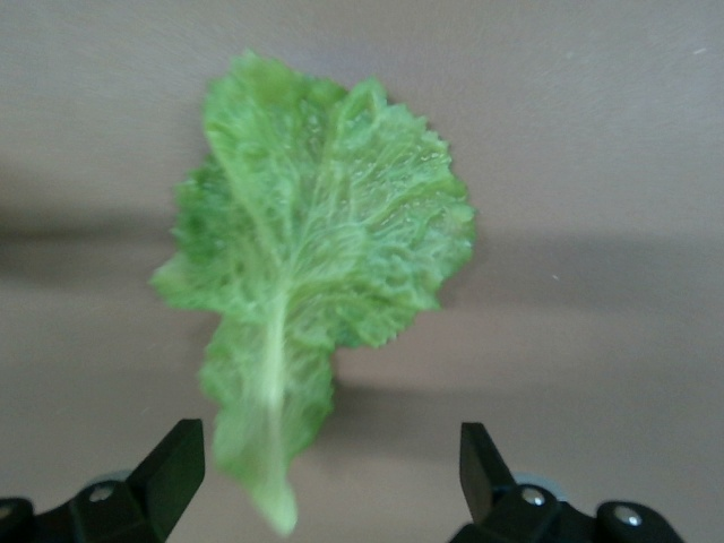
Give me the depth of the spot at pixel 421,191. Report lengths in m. 0.17 m
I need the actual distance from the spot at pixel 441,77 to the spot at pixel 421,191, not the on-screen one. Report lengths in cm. 4 cm
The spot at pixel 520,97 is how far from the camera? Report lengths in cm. 17 cm
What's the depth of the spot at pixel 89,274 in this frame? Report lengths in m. 0.19 m
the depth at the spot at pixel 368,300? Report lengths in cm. 18 cm
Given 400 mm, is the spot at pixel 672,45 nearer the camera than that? Yes
